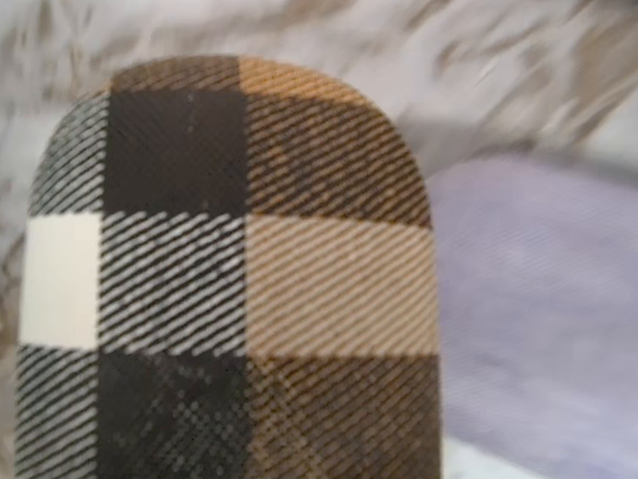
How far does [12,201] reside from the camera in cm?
13.7

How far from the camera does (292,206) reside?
0.07 metres

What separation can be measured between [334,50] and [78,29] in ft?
0.24

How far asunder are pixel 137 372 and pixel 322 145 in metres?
0.04

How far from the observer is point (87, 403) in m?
0.06

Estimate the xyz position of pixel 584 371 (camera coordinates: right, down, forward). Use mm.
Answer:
(50, 24, 114)

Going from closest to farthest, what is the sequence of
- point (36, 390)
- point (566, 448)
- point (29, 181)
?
point (36, 390) → point (566, 448) → point (29, 181)

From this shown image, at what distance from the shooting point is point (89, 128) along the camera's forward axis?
0.211 ft

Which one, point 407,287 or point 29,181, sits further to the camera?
point 29,181

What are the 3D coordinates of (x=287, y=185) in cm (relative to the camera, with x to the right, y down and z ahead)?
(-0.4, -0.6, 6.7)

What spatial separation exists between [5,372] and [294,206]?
11.5 cm

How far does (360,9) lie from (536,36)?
0.154 feet

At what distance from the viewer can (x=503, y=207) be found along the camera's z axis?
118 millimetres

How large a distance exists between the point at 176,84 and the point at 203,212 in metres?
0.02

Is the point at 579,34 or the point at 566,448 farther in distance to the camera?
the point at 579,34

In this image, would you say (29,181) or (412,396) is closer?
(412,396)

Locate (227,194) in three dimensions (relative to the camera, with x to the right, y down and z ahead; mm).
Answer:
(-12, -5, 64)

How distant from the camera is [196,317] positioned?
2.39 inches

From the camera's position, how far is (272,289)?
0.06m

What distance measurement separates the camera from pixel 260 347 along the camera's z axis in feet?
0.20

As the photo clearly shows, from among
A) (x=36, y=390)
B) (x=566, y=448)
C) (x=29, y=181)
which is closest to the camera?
(x=36, y=390)

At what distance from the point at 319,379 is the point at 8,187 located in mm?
120

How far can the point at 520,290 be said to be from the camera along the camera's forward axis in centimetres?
11.6
